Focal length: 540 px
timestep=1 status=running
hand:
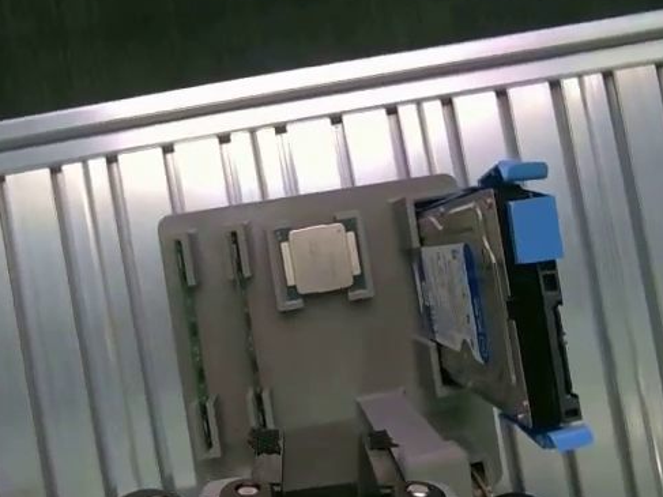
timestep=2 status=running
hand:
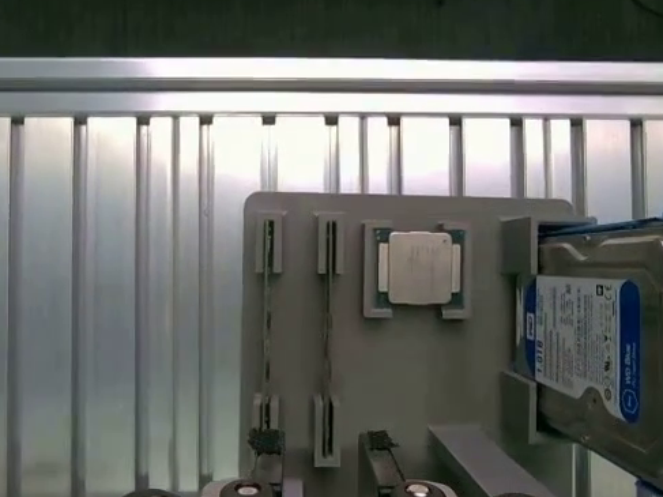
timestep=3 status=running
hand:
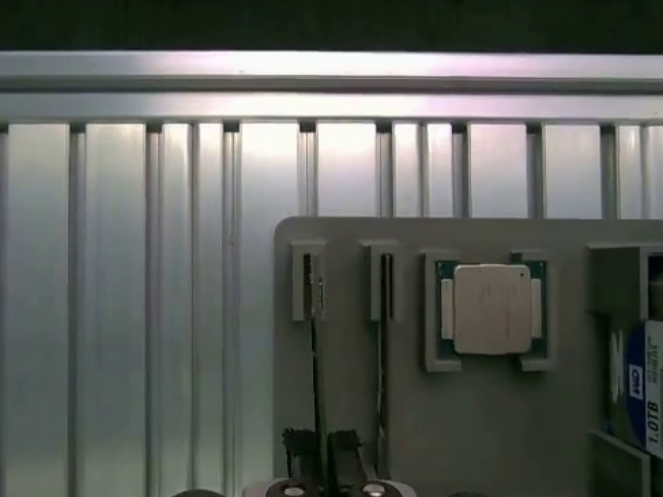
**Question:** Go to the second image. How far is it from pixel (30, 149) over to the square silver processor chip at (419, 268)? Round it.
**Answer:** I'd say 25 cm.

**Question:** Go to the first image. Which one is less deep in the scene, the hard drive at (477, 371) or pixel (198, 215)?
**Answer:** Should be the hard drive at (477, 371).

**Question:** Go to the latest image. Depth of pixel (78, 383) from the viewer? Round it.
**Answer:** 26 cm or so.

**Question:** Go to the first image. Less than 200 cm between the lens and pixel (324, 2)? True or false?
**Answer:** True

